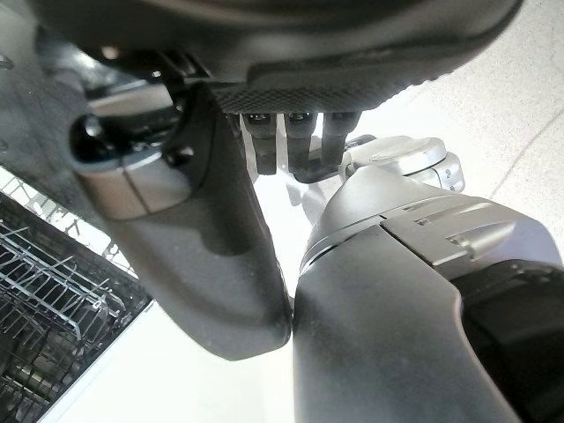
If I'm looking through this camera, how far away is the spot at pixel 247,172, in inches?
2.4 in
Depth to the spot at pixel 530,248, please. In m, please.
0.066 m
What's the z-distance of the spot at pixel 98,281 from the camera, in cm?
51.3 cm
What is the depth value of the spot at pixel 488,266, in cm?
6.2 cm
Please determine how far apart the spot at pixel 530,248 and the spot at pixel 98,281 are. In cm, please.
62.1 cm
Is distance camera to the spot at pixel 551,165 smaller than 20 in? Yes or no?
No
